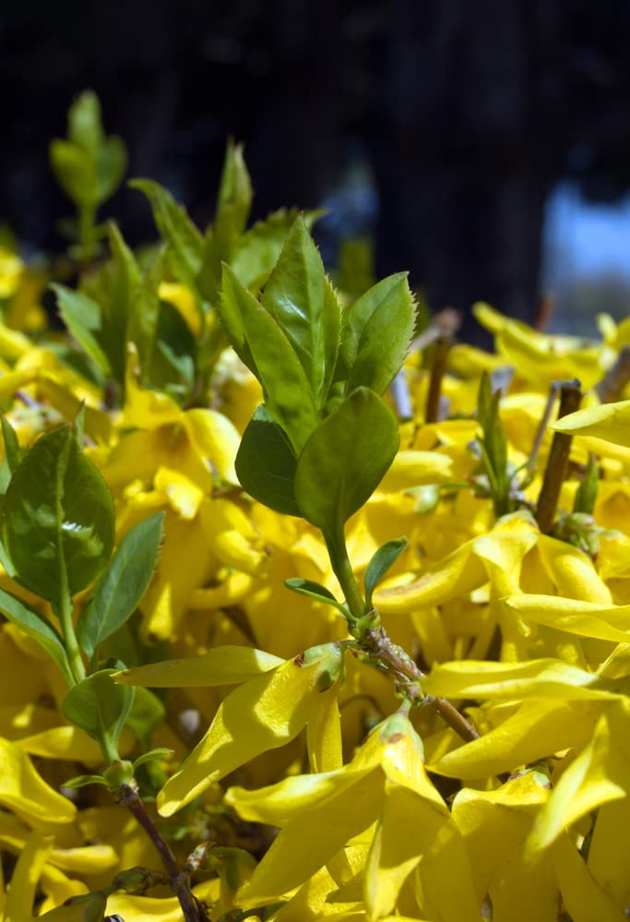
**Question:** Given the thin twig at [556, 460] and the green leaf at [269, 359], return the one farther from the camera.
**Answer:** The thin twig is more distant.

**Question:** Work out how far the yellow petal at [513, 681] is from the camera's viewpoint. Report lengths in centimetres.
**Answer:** Around 16.9 centimetres.

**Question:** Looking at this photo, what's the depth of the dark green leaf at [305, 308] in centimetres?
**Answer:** Estimated at 18.1 centimetres.

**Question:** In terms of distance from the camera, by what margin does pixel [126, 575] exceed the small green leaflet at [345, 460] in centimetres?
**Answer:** It's 2.9 centimetres deeper.

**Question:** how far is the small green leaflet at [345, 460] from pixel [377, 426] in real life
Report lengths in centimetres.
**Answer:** It's about 0.6 centimetres.

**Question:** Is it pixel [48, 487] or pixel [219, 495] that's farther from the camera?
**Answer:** Pixel [219, 495] is the farther one.

